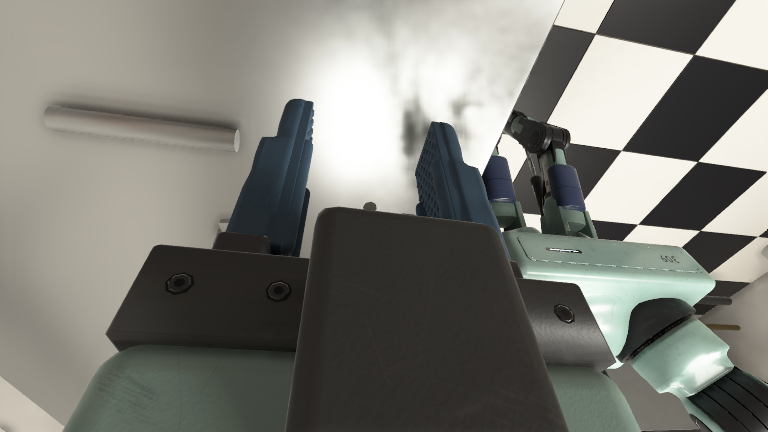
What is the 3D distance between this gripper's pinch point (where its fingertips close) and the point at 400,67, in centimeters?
15.8

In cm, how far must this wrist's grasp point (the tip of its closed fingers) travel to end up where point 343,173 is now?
20.3

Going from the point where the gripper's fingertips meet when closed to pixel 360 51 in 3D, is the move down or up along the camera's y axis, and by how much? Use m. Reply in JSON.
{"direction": "up", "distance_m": 0.094}

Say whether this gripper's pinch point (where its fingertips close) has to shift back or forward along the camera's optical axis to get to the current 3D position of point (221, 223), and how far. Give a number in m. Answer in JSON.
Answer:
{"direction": "forward", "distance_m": 0.224}

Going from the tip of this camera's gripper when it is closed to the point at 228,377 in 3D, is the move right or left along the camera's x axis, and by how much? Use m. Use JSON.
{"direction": "left", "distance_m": 0.018}

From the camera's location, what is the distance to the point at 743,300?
2370 mm

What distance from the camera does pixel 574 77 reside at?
1268 millimetres

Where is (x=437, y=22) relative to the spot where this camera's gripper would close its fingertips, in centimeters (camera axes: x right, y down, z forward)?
(4.7, -11.1, 11.0)

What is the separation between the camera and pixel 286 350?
63 mm

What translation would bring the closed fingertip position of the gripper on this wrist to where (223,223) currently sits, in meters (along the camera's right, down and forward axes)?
(-0.165, 0.042, 0.224)

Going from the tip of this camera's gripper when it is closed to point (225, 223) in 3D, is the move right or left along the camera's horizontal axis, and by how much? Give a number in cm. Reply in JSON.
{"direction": "left", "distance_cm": 16.3}

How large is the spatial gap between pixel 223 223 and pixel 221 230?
0.01 metres

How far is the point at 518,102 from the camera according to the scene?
4.329ft

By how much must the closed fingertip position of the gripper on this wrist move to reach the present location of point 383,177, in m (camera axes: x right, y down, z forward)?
(0.006, -0.006, 0.207)

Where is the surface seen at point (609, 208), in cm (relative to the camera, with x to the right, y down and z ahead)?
(111.6, -3.7, 174.9)

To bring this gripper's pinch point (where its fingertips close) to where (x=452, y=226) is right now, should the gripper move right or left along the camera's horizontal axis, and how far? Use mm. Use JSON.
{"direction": "right", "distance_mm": 18}

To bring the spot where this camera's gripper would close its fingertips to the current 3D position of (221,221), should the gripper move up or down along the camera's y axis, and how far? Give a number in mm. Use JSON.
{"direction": "down", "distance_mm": 39}

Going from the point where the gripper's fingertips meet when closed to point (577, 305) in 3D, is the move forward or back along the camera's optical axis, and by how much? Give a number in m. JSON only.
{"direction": "back", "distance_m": 0.075}
